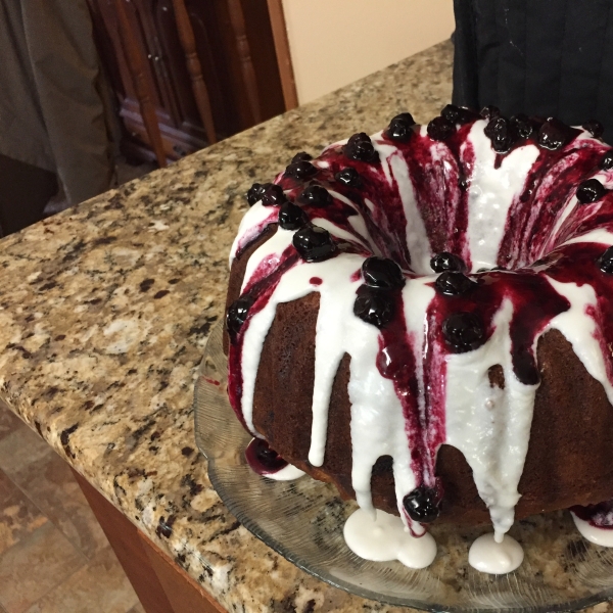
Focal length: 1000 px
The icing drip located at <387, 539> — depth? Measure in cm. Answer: 42.5
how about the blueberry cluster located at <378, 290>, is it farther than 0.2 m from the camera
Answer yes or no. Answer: yes
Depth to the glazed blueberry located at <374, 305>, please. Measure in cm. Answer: 38.1
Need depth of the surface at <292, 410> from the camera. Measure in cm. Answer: 42.3
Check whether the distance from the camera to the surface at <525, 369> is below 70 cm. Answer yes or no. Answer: yes
